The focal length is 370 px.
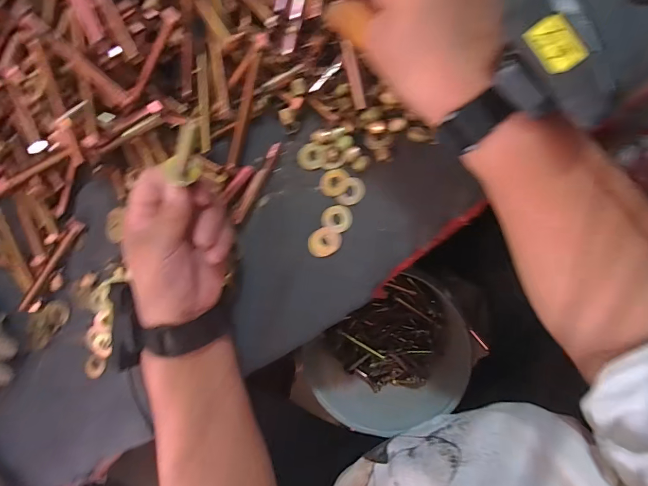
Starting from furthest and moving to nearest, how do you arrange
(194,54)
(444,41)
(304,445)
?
(304,445)
(194,54)
(444,41)

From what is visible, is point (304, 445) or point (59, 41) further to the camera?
point (304, 445)

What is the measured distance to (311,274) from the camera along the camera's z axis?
34.7 centimetres

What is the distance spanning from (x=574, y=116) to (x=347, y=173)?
18.0 cm

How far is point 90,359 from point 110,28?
313 mm

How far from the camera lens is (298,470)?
0.57 meters

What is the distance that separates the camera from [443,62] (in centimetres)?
21.2

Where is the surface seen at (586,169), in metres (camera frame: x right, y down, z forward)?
(0.153, -0.043, 0.216)

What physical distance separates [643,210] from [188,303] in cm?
30.4

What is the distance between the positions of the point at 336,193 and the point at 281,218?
2.26 inches

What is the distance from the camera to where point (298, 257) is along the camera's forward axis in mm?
349

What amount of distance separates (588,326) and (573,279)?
4.1 cm

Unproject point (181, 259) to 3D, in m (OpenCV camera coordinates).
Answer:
(-0.105, 0.012, 0.274)

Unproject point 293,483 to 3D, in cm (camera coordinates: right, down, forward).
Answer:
(-4.7, 36.6, 56.4)

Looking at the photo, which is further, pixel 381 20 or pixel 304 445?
pixel 304 445

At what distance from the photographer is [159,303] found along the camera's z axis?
270 millimetres

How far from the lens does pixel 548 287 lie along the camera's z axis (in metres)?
0.28

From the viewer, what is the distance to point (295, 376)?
58.2 cm

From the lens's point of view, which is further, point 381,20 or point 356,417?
point 356,417

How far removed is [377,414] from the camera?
1.962 feet

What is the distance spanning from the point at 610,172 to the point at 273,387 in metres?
0.51

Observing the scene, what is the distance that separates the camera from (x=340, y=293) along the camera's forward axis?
0.34 metres

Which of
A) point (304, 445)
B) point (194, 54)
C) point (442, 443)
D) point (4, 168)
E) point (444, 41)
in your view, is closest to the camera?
point (444, 41)
